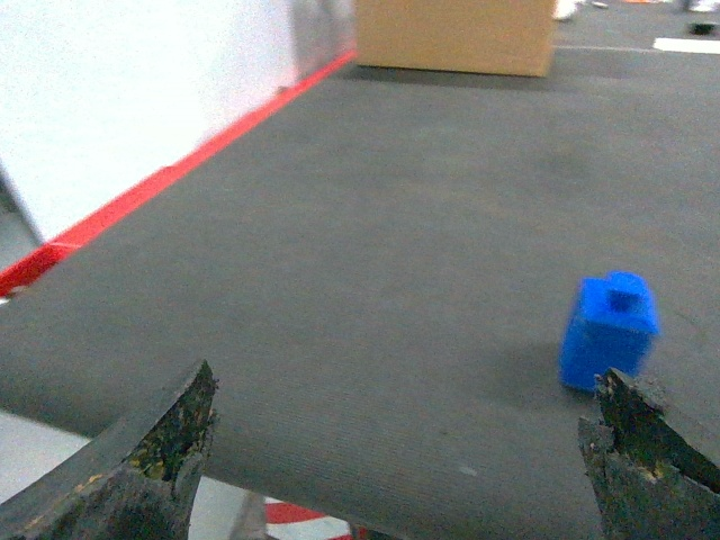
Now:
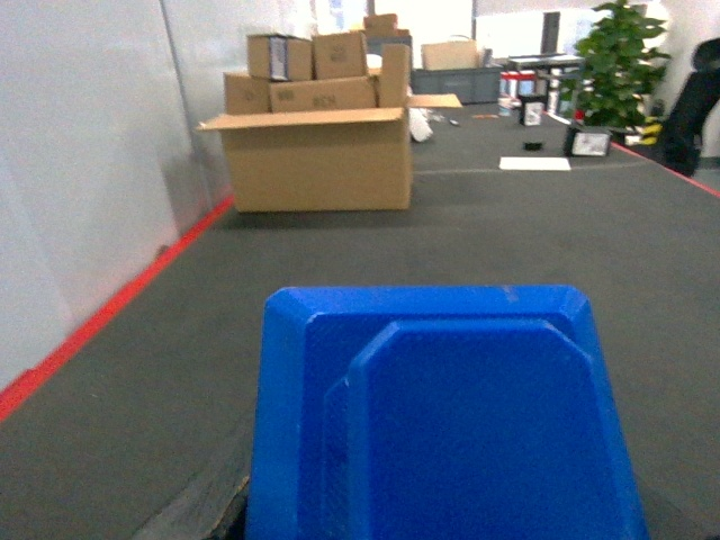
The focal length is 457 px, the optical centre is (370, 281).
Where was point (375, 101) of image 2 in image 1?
out of view
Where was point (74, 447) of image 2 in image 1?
[212, 224]
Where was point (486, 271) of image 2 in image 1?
[636, 136]
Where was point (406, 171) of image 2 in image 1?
[551, 29]
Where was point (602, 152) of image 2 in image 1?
out of view
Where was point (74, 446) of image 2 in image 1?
[212, 223]
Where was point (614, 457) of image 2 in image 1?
on the gripper
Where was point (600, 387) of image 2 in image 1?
on the gripper
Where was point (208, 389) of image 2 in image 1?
[334, 198]
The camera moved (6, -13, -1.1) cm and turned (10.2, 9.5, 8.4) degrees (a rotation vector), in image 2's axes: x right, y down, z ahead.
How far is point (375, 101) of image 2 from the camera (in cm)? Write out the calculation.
Same point in image 1: out of view, so can't triangulate
Depth by eye ≈ 107.2 cm
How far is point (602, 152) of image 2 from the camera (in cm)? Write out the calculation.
Same point in image 1: out of view, so can't triangulate
Depth by eye ≈ 153.6 cm
